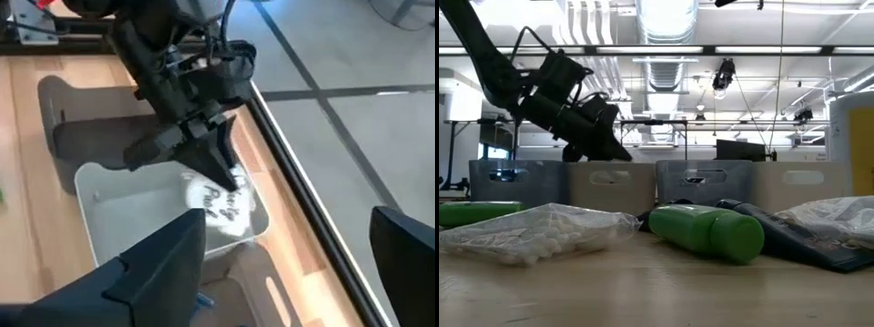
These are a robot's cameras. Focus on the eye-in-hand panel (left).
For this image, determine the depth of the point at (388, 74). Give it in meters.
Answer:
Looks like 2.6 m.
Give me the depth of the point at (236, 306). Give it in meters.
Answer:
It's about 0.4 m away.
Range to the point at (333, 24)? Give it in meters.
Answer:
2.8 m.
From this vantage point, how far off is the point at (322, 158)? Give it in meters.
Answer:
Looks like 1.9 m.
